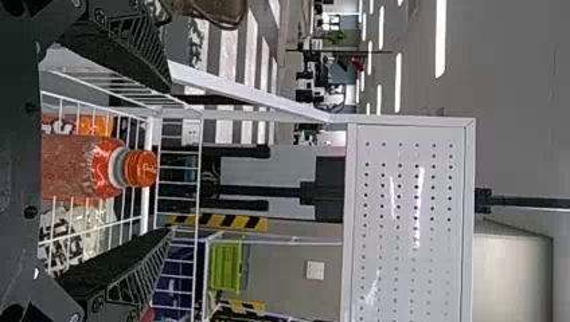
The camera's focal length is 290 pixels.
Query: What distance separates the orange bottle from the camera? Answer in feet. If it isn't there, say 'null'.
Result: 0.9 ft
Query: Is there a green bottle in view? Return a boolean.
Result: False
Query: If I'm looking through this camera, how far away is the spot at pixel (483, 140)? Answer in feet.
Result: 9.0 ft
